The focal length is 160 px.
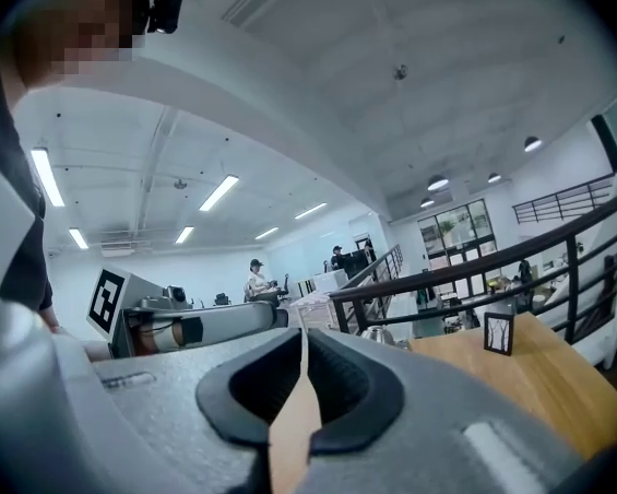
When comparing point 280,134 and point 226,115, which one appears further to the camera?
point 280,134

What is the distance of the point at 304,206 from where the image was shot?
5.40 metres

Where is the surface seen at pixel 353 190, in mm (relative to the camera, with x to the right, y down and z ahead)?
(668, -836, 2333)

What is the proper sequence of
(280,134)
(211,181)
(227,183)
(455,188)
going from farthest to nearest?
(455,188) > (211,181) > (227,183) > (280,134)

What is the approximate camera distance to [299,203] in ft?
17.52

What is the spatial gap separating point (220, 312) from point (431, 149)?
212.00 inches

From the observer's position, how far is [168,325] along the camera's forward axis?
0.10 m

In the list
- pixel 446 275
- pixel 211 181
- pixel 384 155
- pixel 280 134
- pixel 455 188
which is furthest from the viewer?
pixel 455 188

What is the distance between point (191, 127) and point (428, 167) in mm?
6087

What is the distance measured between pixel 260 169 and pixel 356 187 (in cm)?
224.8

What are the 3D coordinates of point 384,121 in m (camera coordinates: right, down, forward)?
(1.502, -2.435, 2.584)

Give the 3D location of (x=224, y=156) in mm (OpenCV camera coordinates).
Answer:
(-1556, -1671, 2621)

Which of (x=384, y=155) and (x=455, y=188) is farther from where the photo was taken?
(x=455, y=188)

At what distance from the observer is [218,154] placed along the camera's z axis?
2.52 m

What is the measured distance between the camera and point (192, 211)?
3.96 m

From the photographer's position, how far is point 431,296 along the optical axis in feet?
18.21

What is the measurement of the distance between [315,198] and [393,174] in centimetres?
258.5

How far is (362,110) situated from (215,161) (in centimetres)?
281.7

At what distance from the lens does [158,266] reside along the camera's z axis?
13.089ft

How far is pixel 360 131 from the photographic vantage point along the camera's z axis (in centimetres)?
283.4

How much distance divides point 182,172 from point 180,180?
97.4 centimetres

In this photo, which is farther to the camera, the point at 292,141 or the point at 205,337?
the point at 292,141

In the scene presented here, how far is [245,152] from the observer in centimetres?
269.8
